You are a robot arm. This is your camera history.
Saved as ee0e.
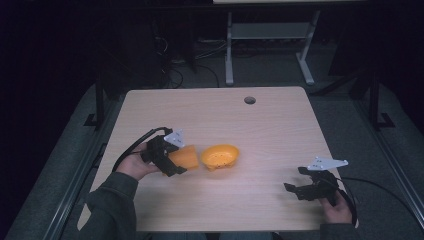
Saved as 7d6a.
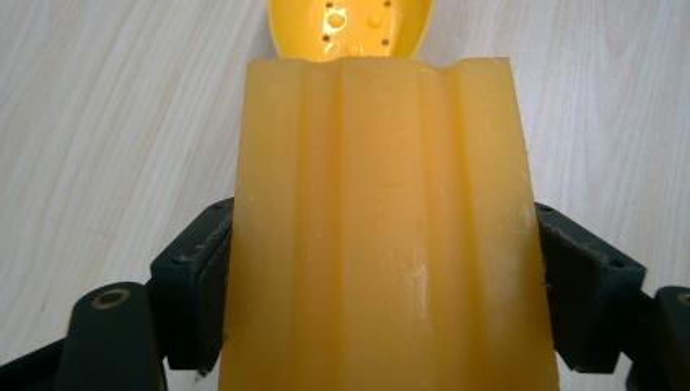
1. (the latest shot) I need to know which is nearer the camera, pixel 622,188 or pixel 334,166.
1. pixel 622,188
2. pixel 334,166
2. pixel 334,166
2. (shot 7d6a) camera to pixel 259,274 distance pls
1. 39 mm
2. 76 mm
2. 76 mm
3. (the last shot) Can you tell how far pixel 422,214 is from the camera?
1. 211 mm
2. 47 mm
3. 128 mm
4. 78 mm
4. 78 mm
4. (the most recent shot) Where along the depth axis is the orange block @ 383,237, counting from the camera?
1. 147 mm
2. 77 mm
2. 77 mm
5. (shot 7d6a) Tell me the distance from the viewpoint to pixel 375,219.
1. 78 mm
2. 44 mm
1. 78 mm
